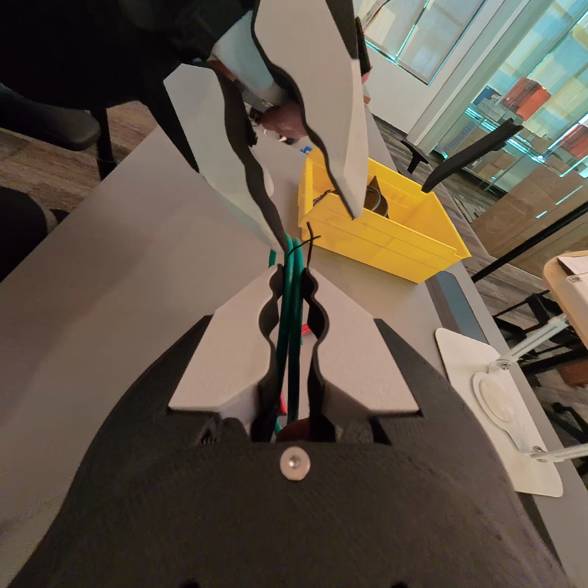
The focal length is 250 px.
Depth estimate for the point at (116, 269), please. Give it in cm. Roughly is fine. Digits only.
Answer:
26
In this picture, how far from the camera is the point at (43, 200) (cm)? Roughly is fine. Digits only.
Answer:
107
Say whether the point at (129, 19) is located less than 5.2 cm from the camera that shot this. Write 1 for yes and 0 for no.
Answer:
0
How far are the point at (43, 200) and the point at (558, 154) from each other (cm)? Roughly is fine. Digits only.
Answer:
661
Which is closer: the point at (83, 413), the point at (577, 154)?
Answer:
point at (83, 413)
